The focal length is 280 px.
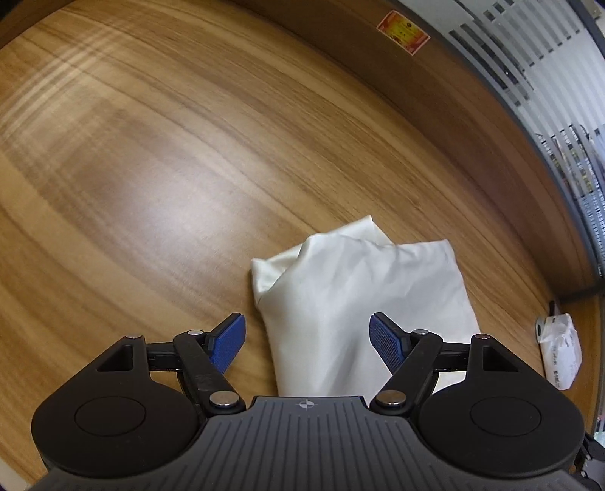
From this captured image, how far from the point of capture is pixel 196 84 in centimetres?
23.1

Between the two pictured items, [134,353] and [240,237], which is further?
[240,237]

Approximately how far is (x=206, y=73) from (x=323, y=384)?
30.8 centimetres

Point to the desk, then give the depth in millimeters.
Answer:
(188, 170), 206 millimeters

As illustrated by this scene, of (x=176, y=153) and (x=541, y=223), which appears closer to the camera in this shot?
(x=176, y=153)

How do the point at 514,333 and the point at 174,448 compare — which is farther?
the point at 514,333

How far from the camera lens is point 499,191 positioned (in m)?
0.388

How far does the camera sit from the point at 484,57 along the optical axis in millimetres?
238

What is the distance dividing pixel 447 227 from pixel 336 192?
0.543 feet

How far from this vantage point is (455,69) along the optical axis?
0.274m

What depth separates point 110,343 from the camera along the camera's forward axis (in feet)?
0.478

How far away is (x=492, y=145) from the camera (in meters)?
0.333

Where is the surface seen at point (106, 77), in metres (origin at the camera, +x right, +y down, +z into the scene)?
(-0.204, -0.176, 0.187)

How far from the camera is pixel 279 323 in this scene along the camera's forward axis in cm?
17.8

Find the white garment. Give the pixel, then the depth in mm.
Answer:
[359, 302], 196 mm

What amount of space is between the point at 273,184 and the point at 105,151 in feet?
0.500

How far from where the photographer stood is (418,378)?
7.0 cm

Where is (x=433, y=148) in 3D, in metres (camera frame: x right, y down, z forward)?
(0.185, -0.152, 0.366)

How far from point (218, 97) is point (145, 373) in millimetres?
258
